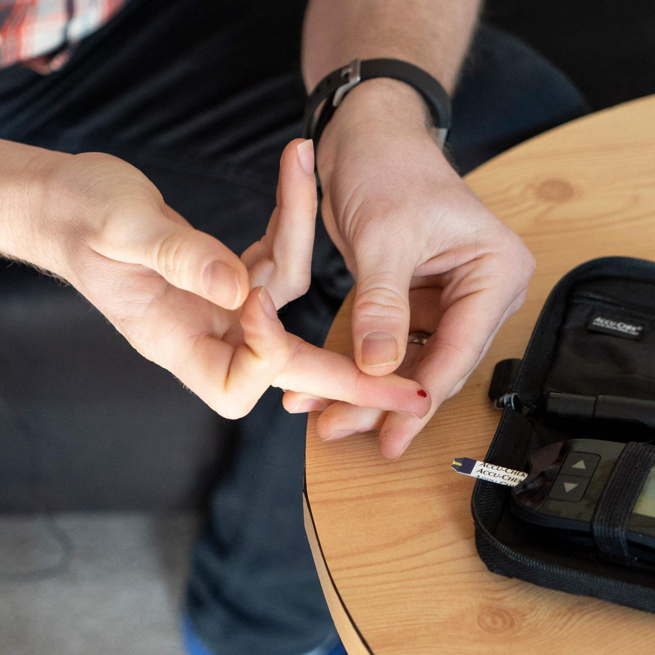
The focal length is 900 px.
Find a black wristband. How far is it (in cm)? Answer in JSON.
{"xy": [372, 71], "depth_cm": 47.9}
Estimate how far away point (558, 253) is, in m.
0.432
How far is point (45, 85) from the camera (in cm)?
60.7
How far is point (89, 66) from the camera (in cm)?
61.8
